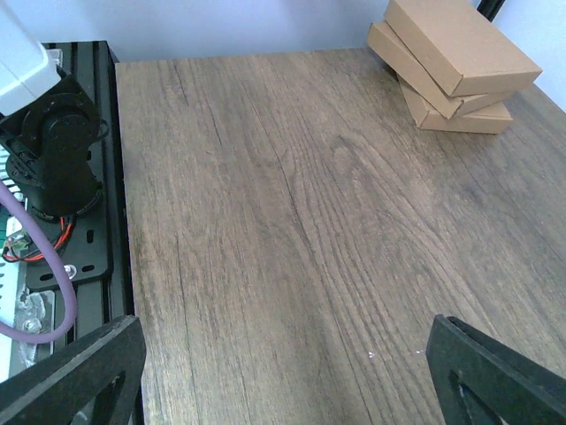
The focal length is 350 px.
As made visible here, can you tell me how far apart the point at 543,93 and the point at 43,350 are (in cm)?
80.7

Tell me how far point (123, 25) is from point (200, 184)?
32.3 centimetres

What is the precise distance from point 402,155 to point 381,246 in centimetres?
15.4

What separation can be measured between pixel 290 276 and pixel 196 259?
9.7cm

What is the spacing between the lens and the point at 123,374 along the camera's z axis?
8.3 cm

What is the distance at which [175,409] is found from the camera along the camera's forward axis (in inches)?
10.92

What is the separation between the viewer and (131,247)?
0.350 metres

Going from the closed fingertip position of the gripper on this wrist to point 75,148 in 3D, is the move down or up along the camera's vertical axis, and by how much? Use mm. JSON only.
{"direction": "up", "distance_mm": 89}

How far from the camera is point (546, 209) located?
45.0 centimetres

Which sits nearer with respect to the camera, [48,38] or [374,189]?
[374,189]

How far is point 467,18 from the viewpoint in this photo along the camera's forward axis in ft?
1.665

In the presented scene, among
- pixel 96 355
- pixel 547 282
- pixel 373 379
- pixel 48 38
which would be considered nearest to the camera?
pixel 96 355

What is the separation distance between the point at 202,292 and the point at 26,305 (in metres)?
0.153

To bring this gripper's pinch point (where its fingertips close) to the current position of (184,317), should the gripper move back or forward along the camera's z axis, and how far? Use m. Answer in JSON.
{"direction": "forward", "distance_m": 0.223}

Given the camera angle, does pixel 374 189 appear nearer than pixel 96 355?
No

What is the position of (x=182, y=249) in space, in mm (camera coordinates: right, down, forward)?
(-102, 38, 356)

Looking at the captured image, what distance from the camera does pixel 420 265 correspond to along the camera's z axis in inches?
14.94

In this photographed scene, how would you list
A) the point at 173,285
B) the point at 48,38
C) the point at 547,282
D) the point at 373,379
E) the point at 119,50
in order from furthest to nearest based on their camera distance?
the point at 119,50 > the point at 48,38 > the point at 547,282 > the point at 173,285 > the point at 373,379

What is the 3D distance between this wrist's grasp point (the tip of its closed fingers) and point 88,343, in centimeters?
4.9

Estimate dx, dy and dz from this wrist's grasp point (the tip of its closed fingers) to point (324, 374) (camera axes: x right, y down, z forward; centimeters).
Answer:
(3.6, 10.9, 21.0)

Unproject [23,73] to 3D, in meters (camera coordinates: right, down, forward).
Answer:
(-0.175, -0.095, 0.232)

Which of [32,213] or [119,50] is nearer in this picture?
[32,213]

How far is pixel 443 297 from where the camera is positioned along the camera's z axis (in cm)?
36.1

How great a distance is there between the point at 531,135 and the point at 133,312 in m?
0.612

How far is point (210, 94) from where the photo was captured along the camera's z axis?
1.623ft

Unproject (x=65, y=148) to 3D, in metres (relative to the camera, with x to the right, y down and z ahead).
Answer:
(-0.179, -0.053, 0.283)

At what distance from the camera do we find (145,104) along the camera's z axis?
1.536 ft
